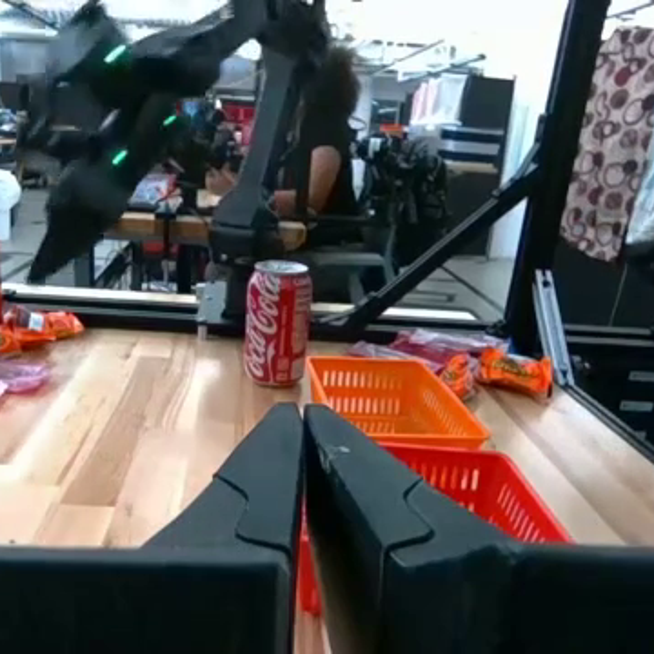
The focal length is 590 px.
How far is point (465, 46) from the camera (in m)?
4.329
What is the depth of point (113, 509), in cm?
40.5
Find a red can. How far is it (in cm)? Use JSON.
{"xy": [278, 300], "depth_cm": 58.6}
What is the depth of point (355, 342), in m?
0.776
